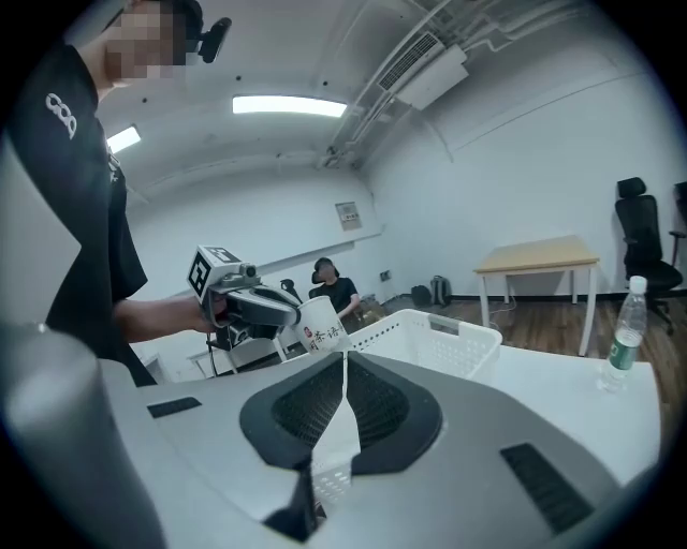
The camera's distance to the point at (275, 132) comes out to 1.90 m.
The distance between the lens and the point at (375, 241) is 3.33 m.
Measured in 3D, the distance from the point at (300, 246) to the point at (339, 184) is 1.53 m.
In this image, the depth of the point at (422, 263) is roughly 2.78 m.
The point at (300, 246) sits 2.67 m from the camera.
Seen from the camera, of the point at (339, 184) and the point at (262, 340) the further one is the point at (339, 184).
